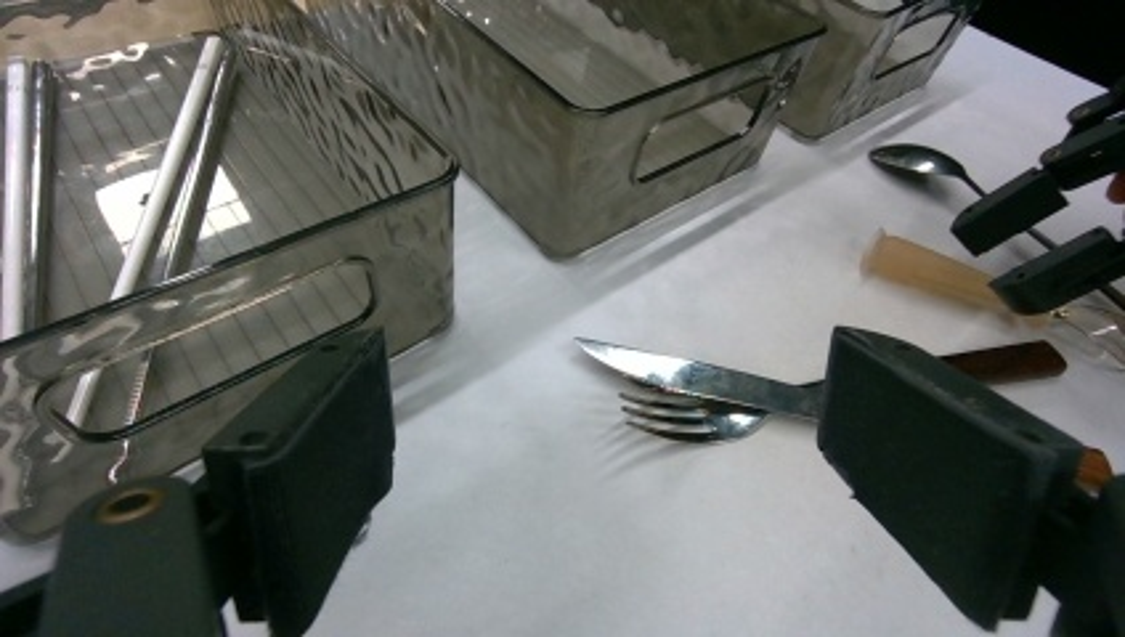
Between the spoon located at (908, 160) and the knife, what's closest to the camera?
the knife

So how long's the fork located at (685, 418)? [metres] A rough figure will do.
0.05m

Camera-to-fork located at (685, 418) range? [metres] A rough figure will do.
0.21m

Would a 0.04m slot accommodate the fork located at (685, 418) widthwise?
yes

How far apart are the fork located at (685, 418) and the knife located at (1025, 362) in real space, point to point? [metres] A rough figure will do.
0.15m

